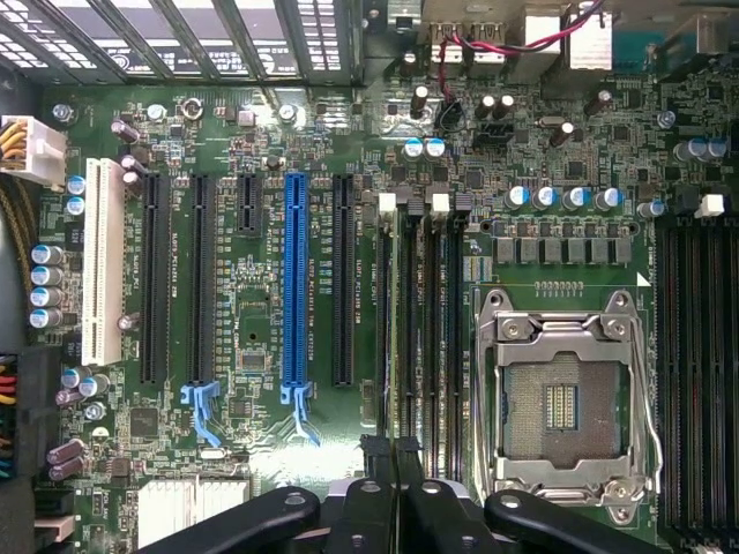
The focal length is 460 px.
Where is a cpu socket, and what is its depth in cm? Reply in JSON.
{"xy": [566, 435], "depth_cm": 19.7}
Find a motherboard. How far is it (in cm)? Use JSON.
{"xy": [344, 268], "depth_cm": 20.0}
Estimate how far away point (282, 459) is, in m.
0.198
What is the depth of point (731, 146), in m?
0.205
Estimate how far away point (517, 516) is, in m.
0.089
